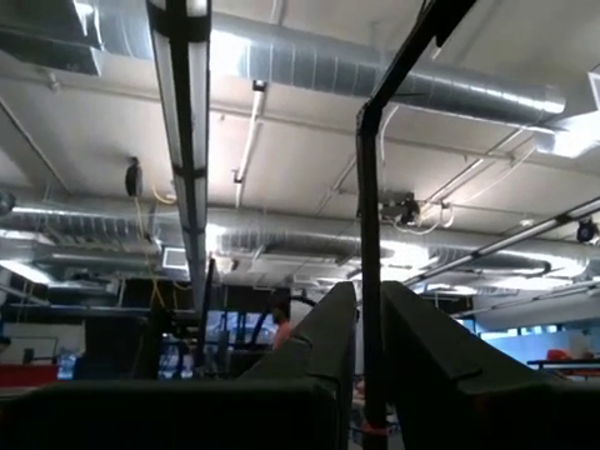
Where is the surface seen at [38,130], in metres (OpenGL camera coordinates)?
(-2.230, 0.808, -3.664)

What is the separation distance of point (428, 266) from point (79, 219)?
13.742ft

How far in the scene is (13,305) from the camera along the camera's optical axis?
5.49 meters

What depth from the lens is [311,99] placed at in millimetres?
3086

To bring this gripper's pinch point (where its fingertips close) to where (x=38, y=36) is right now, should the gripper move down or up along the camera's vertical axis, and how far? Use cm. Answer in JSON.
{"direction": "up", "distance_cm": 89.5}

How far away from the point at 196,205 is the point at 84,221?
7.427 ft

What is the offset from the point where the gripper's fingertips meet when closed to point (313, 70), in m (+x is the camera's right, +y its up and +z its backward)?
(0.052, 0.811, -1.976)

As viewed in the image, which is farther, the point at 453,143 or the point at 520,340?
the point at 520,340

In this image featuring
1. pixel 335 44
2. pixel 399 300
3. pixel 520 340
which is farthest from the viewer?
pixel 520 340

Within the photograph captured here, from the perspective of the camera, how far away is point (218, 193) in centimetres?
458.2

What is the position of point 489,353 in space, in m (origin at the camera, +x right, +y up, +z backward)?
(0.031, -0.021, -0.063)

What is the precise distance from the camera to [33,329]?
541.3 centimetres

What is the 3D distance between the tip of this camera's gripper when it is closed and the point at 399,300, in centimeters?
1.9

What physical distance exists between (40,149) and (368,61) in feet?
10.84

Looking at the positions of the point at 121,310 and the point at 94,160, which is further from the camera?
the point at 121,310

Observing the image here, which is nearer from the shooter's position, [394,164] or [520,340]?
[394,164]

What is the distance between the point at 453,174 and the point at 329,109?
4.907 ft

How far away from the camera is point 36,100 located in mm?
3306

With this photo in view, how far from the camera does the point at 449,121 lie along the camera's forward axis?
3173mm

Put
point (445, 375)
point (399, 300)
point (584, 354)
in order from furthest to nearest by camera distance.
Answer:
point (584, 354), point (399, 300), point (445, 375)

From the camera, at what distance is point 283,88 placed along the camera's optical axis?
3.00 m

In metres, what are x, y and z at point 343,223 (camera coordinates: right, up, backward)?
(0.539, 0.023, -4.956)

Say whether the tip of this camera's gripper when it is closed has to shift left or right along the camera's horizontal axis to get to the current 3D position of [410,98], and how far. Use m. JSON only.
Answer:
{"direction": "right", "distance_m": 0.606}

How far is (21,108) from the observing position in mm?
3416

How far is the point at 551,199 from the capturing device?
13.596 feet

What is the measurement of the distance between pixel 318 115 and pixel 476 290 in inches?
140.81

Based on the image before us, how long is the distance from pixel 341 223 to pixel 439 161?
1.60m
